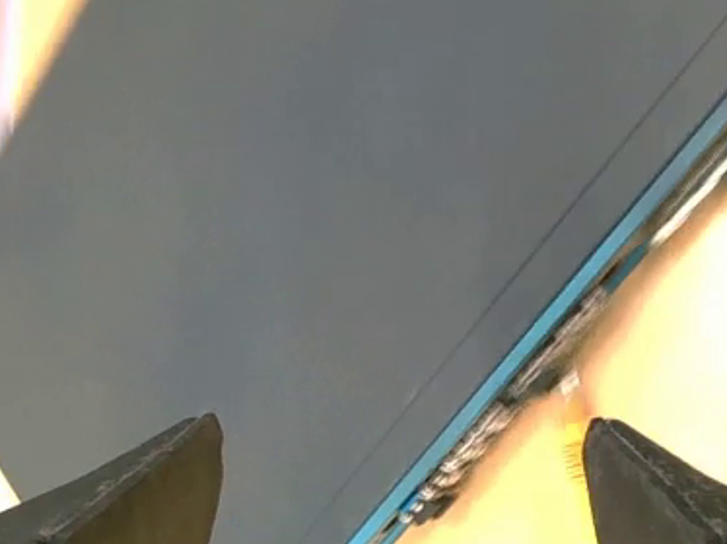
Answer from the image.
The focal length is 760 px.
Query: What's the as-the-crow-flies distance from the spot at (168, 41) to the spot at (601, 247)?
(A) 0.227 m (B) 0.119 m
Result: A
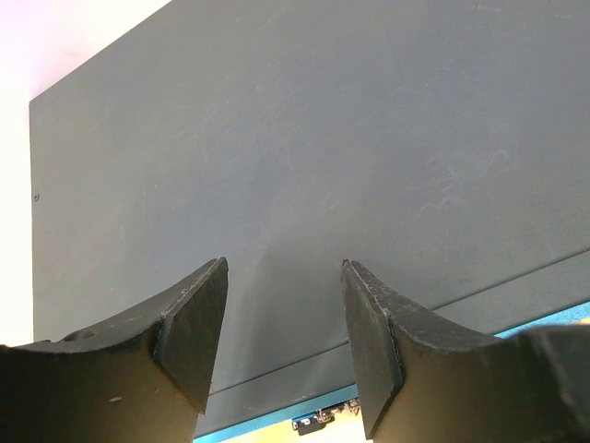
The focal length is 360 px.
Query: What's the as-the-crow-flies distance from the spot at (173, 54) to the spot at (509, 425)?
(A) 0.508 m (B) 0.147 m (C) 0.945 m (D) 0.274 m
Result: D
